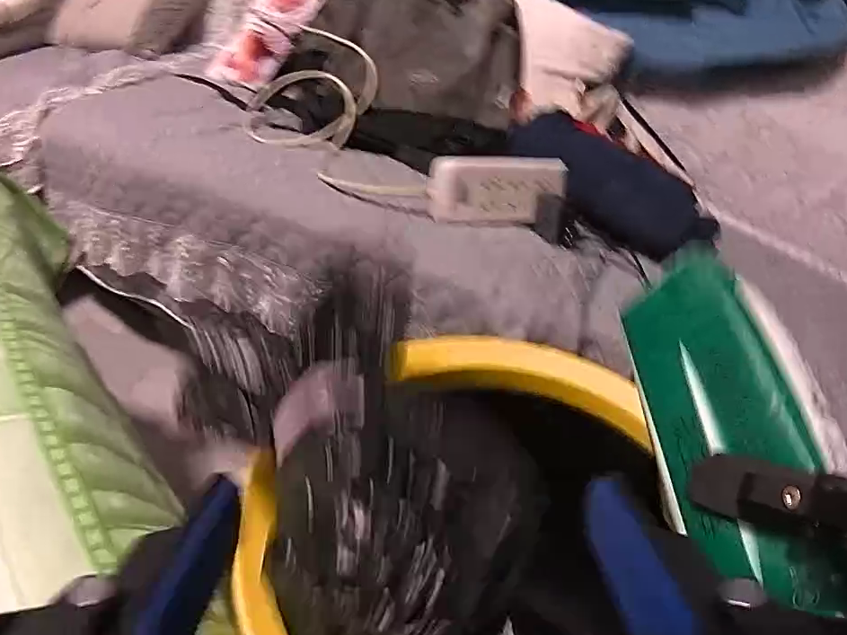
Query: Does the white power strip exceed the width that fits between gripper fingers opened to 4 centimeters? (Y/N)
Result: Y
Query: In the image, is the white power strip down or up with respect to the backpack near <436, 26>?
Result: Down
